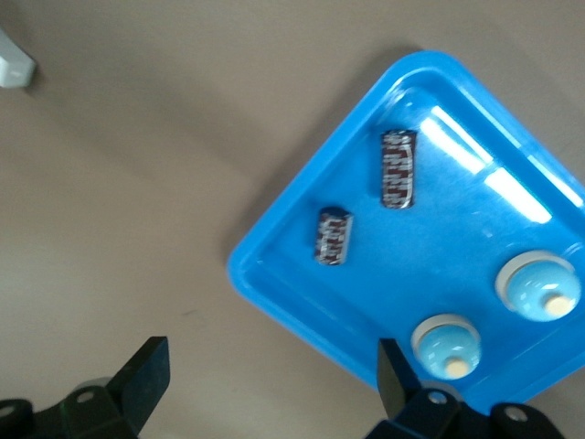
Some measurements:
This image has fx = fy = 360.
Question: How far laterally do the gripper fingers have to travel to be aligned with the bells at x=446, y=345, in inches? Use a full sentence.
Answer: The side offset from the fingertips to the bells at x=446, y=345 works out to 6.1 in right.

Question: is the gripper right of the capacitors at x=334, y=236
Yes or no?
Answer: no

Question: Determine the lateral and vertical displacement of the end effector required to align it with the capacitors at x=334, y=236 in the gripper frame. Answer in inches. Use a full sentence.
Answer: The sideways and vertical offset from the gripper's axis to the capacitors at x=334, y=236 is 1.7 in right and 1.5 in up.

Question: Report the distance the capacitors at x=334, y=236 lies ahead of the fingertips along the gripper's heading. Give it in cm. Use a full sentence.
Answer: The approach depth from the fingertips to the capacitors at x=334, y=236 is about 14.5 cm.

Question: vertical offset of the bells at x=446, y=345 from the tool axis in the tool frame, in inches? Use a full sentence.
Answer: The gripper's vertical error to the bells at x=446, y=345, expressed in its own frame, is 2.8 in down.

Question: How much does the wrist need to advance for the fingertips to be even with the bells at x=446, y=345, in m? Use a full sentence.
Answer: Only counting the approach direction, the bells at x=446, y=345 is forward of the fingertip plane by 0.169 m.

